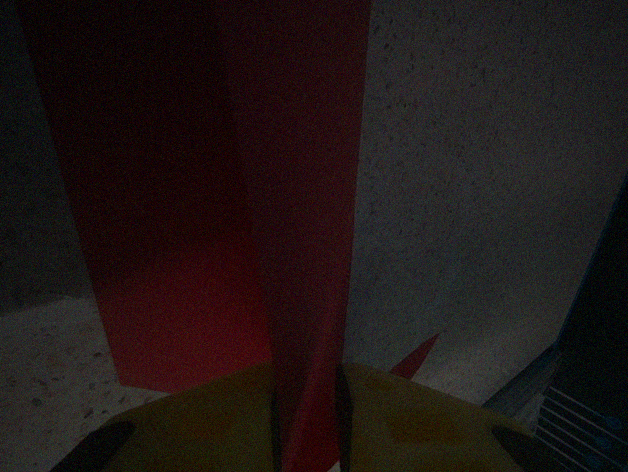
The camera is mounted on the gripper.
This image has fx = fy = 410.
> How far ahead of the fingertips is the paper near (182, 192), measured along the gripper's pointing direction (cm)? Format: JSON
{"result_cm": 3.0}
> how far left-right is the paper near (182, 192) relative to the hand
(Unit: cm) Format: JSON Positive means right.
{"right_cm": -3.4}
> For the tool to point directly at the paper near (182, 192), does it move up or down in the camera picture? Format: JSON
{"result": "up"}
